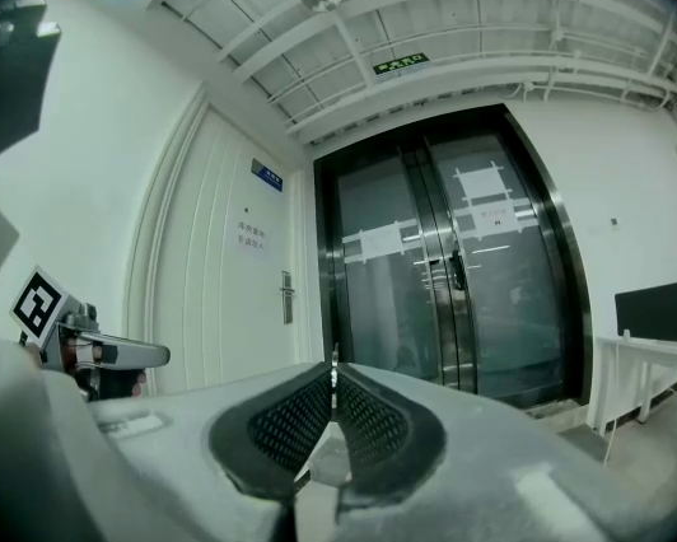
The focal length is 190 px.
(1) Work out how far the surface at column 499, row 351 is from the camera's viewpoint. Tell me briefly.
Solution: About 92.8 cm from the camera.
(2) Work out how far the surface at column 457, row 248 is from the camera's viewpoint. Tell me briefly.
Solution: About 110.1 cm from the camera.
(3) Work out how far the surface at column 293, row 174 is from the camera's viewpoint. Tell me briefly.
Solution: About 137.9 cm from the camera.
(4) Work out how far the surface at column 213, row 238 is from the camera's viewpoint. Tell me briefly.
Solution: About 76.9 cm from the camera.
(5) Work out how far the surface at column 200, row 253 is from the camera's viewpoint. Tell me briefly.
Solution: About 70.7 cm from the camera.
